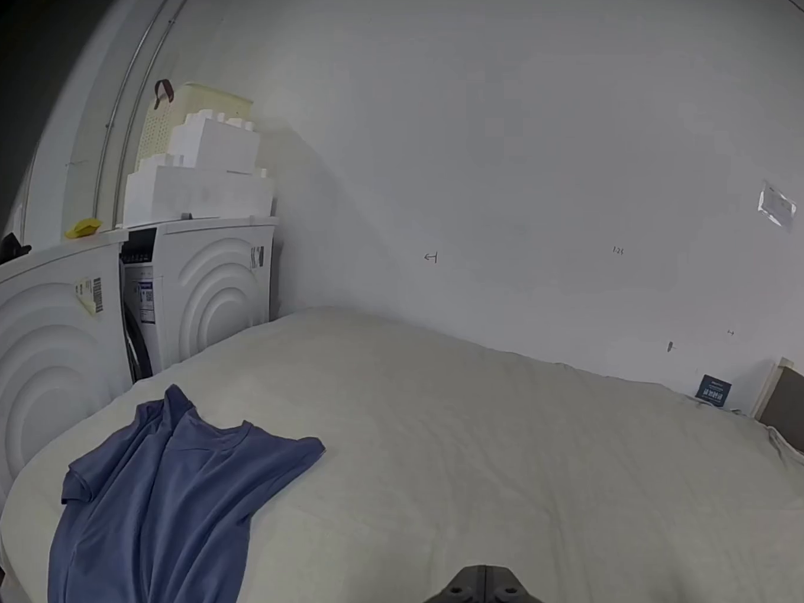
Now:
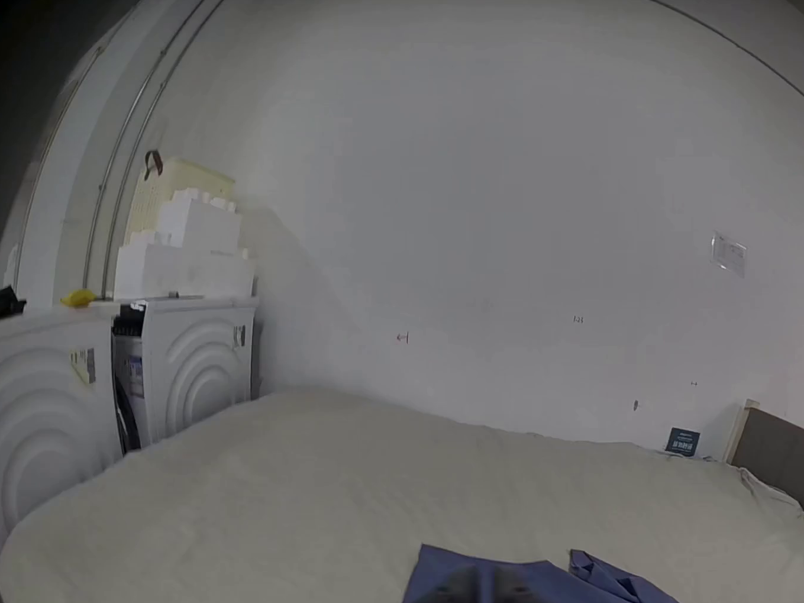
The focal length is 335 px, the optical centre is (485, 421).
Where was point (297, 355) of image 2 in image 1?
[319, 275]
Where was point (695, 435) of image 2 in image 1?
[726, 386]
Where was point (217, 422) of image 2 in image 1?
[232, 344]
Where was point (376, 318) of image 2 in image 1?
[403, 236]
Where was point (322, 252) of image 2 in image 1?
[347, 169]
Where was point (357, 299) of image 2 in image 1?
[384, 217]
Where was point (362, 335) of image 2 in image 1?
[388, 254]
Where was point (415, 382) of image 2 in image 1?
[442, 304]
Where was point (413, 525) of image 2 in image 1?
[439, 451]
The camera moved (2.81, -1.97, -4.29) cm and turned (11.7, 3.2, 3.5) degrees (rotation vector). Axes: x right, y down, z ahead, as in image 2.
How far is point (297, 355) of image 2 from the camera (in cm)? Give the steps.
Same point in image 1: (319, 275)
Lens distortion: too large to triangulate
Estimated depth ≈ 123.4 cm
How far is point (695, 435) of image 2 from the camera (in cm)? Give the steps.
Same point in image 1: (726, 386)
Lens distortion: too large to triangulate
Estimated depth ≈ 140.0 cm
